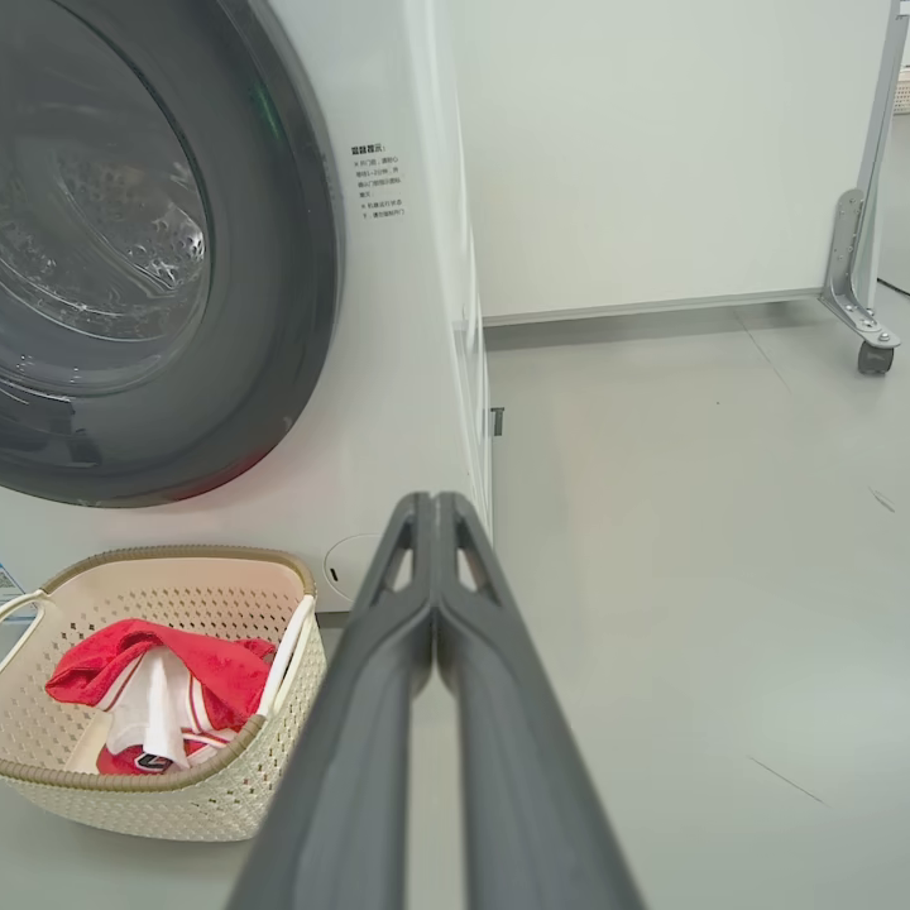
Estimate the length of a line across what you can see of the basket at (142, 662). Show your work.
Physical size ≈ 24.9 cm
Edges: (75, 820), (192, 547)
Size in the image = sqrt((192 - 75)^2 + (820 - 547)^2) = 297 px
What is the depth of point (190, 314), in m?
0.47
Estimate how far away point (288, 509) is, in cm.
57.8
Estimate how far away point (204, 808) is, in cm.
46.2
